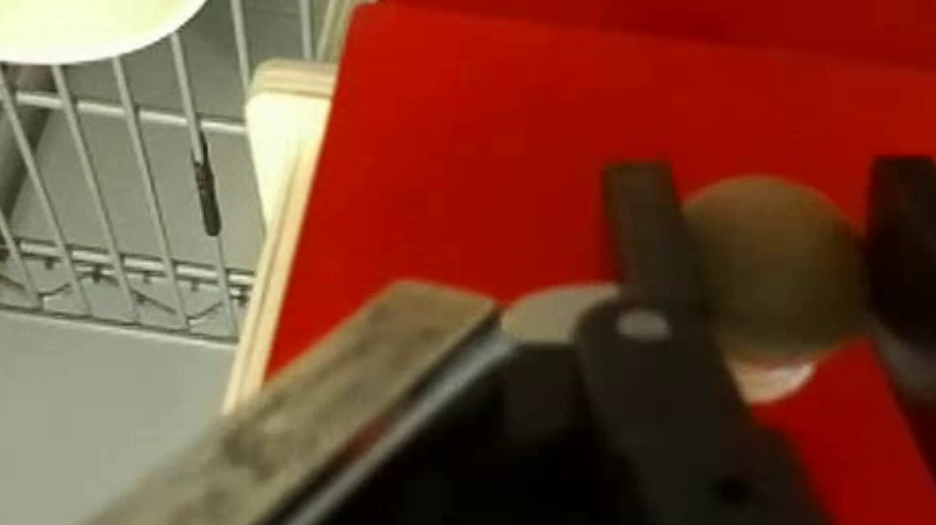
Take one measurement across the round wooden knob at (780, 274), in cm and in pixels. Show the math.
True span: about 2.3 cm
Edges: (763, 176), (801, 384)
Span in pixels = sqrt((801 - 763)^2 + (384 - 176)^2) = 211 px
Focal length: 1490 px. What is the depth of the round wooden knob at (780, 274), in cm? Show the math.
Depth = focal length * true span / span in pixels = 1490 * 2.3 / 211 = 16.2 cm
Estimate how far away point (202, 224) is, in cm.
52.5
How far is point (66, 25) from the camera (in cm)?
33.5
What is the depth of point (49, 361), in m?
1.164
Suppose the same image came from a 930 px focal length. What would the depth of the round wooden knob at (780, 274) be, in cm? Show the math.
Depth = focal length * true span / span in pixels = 930 * 2.3 / 211 = 10.1 cm
